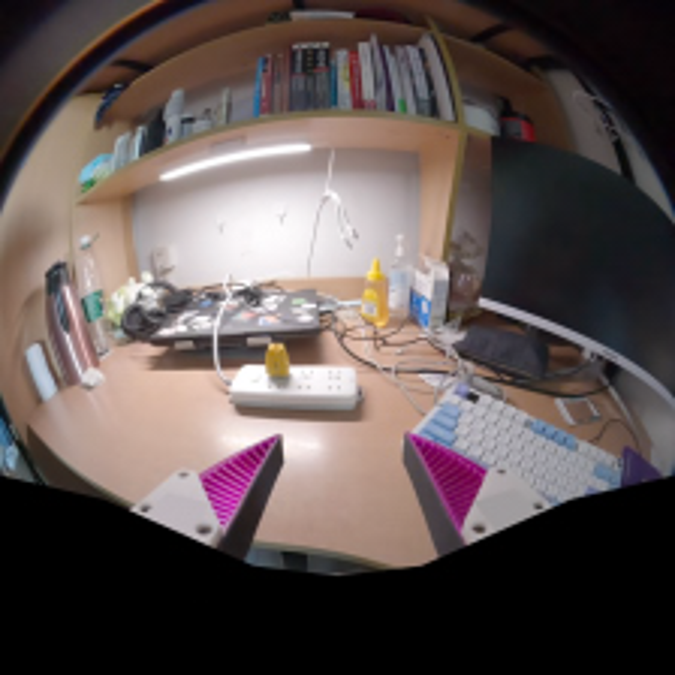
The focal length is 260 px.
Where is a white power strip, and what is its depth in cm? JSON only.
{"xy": [296, 387], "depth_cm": 35.2}
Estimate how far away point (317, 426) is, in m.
0.324
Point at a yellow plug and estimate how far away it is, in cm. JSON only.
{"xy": [278, 360], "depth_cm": 35.8}
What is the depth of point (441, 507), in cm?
7.6
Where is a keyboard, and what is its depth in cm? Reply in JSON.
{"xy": [513, 441], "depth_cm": 23.1}
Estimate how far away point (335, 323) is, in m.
0.607
